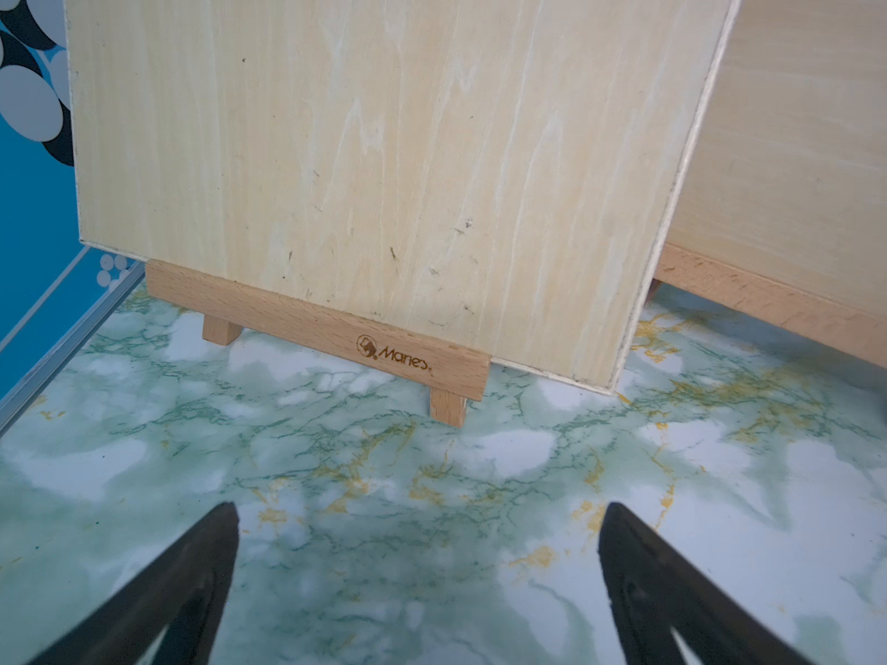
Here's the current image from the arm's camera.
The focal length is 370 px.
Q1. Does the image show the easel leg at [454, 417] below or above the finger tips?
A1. The easel leg at [454, 417] appears above the finger tips in the image.

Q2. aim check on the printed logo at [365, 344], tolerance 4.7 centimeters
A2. Yes.

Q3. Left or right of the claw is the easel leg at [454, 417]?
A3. For the easel leg at [454, 417], it's right.

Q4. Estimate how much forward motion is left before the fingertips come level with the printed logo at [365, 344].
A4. Roughly 9.0 centimeters ahead of the tips.

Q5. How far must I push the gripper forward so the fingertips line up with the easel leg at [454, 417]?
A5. 9.4 centimeters ahead.

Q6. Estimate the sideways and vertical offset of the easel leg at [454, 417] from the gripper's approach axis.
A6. You'd move 2.4 centimeters to the right and 5.0 centimeters down.

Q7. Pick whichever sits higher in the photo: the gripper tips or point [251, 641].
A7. The gripper tips are higher in the photo.

